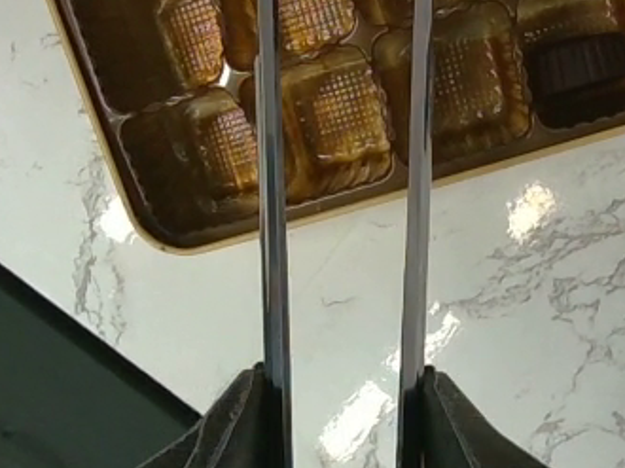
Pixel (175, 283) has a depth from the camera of 12.1 inches.
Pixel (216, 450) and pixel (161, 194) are 6.6 inches apart.
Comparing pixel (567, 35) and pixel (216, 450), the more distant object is pixel (567, 35).
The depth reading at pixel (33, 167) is 12.2 inches.
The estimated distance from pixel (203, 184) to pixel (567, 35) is 5.3 inches.
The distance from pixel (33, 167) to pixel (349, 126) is 5.3 inches.
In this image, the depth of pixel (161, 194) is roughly 10.1 inches.
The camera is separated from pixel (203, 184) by 10.7 inches.
